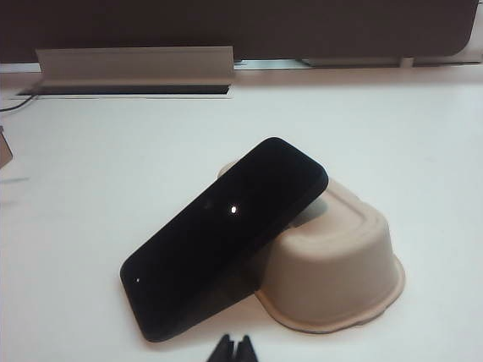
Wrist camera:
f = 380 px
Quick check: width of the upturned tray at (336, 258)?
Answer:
My estimate is 10.0 cm.
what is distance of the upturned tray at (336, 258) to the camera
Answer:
Estimated at 24.1 cm.
